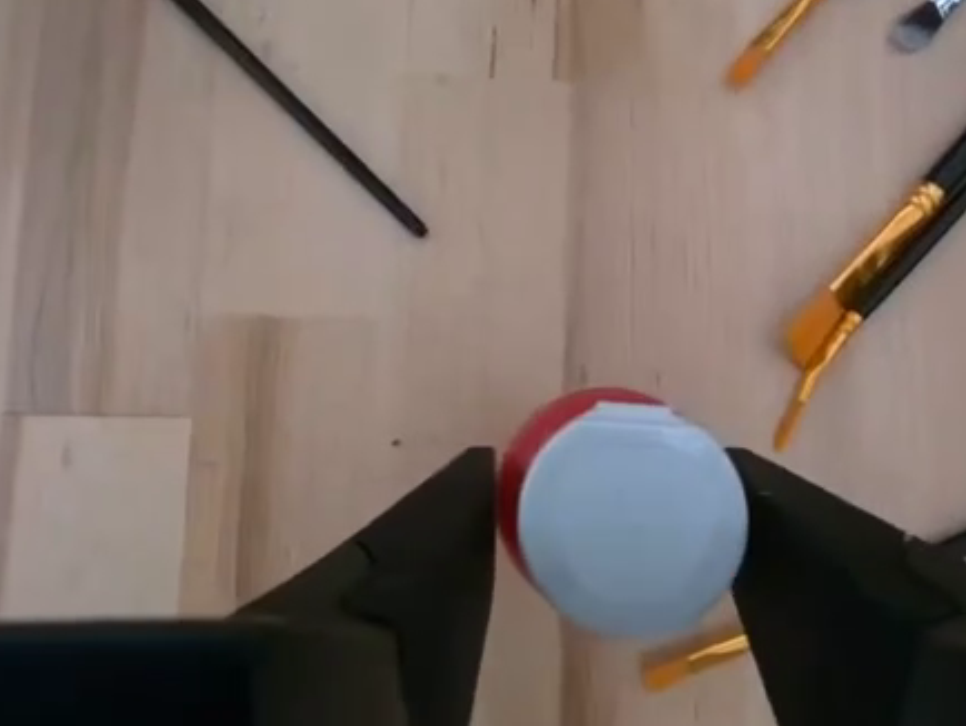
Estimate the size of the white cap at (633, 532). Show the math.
Actual size ≈ 2.6 cm
Endpoints: (633, 406), (633, 635)
Apparent size = 635 − 406 = 229 px
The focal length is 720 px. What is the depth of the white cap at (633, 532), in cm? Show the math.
Distance = focal length × actual size / apparent size = 720 × 2.6 / 229 = 8.2 cm
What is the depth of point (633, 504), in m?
0.082
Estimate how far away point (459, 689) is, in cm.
8.3
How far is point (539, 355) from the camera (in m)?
0.183
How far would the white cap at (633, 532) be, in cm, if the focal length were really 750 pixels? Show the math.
Distance = focal length × actual size / apparent size = 750 × 2.6 / 229 = 8.5 cm
